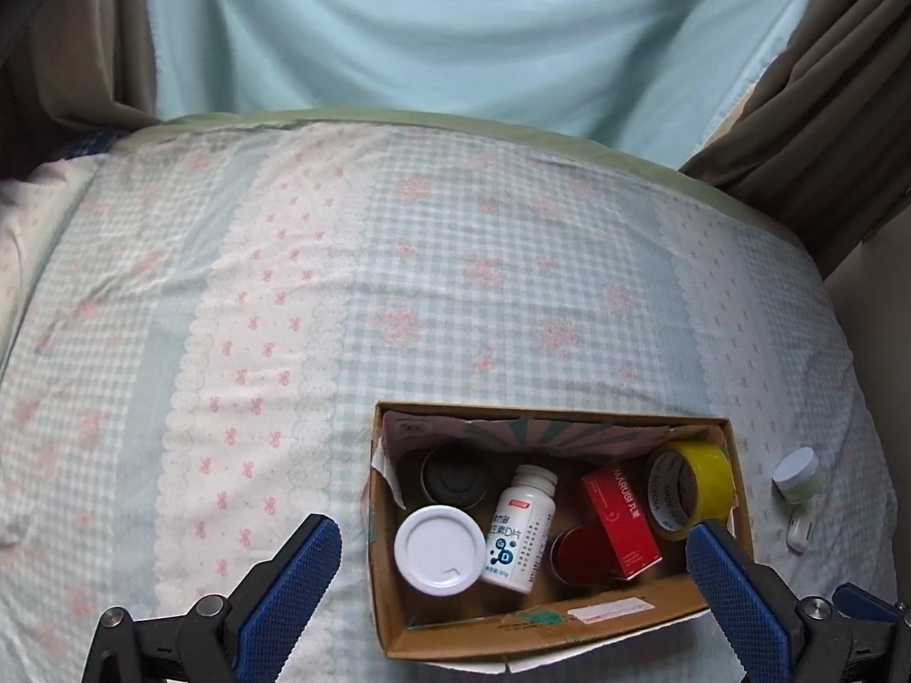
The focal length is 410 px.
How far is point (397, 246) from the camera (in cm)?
43.4
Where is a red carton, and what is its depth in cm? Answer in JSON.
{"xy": [619, 522], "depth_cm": 35.2}
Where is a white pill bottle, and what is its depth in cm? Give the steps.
Location: (520, 529)
Edges: (492, 519), (547, 535)
Size in the image = sqrt((547 - 492)^2 + (535 - 519)^2) = 57 px
True size: about 4.7 cm
Depth = focal length * true size / size in the image = 410 * 4.7 / 57 = 33.8 cm
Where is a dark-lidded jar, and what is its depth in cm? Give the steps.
Location: (454, 472)
Edges: (422, 468), (493, 485)
Size in the image = sqrt((493 - 422)^2 + (485 - 468)^2) = 73 px
True size: about 5.8 cm
Depth = focal length * true size / size in the image = 410 * 5.8 / 73 = 32.6 cm
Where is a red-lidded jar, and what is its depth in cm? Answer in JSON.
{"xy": [583, 553], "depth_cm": 33.5}
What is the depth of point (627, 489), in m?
0.365
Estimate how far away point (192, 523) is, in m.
0.273
